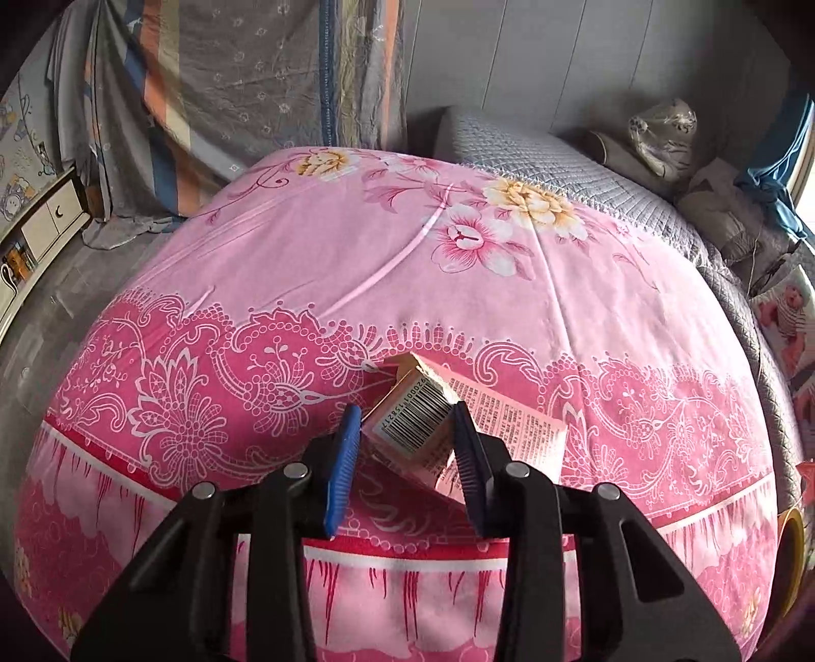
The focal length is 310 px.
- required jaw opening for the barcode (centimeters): 2
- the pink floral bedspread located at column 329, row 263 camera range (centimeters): 22
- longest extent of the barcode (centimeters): 3
